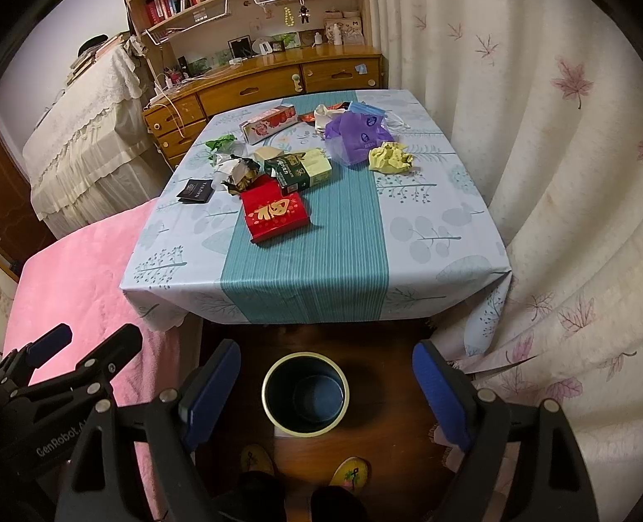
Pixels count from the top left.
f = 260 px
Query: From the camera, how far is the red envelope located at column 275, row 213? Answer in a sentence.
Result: That's 36.9 centimetres.
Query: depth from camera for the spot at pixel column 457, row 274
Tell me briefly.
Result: Maybe 30.3 centimetres.
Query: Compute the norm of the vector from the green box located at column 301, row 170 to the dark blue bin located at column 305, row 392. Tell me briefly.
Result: Around 74.8 centimetres, point to point.
